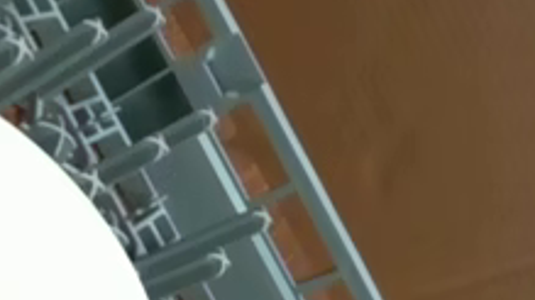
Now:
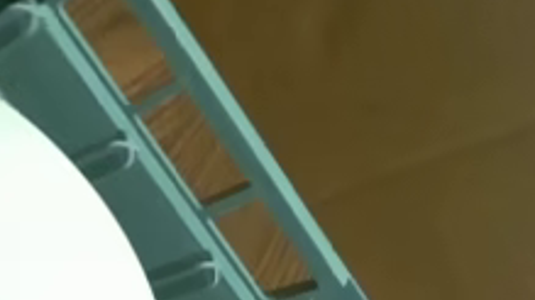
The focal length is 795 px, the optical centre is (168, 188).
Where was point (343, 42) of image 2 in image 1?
[398, 184]
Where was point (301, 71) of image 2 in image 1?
[363, 205]
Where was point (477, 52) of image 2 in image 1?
[506, 199]
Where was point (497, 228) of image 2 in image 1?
out of view
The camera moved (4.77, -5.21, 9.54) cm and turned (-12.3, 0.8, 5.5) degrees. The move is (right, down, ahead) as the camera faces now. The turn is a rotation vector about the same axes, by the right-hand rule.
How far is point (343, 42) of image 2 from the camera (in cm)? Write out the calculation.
In image 1: (398, 184)
Lens distortion: small
Corrected for the turn = (398, 184) rotated by (12.3, -0.8, -5.5) degrees = (382, -11)
Parallax in y = -11 - 42 = -53 px
Pixels from centre = -11 - 188 = -199 px
Depth = (focal length * move down - pixels from centre * move ahead) / parallax = (795 * (-5.21) - (-199) * 9.54) / (-53) = (-4141.95 - (-1898.46)) / (-53) = -2243.49 / (-53) = 42.3 cm
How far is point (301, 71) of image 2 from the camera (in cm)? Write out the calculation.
In image 1: (363, 205)
Lens distortion: small
Corrected for the turn = (363, 205) rotated by (12.3, -0.8, -5.5) degrees = (348, 14)
Parallax in y = 14 - 71 = -57 px
Pixels from centre = 14 - 188 = -174 px
Depth = (focal length * move down - pixels from centre * move ahead) / parallax = (795 * (-5.21) - (-174) * 9.54) / (-57) = (-4141.95 - (-1659.96)) / (-57) = -2481.99 / (-57) = 43.5 cm
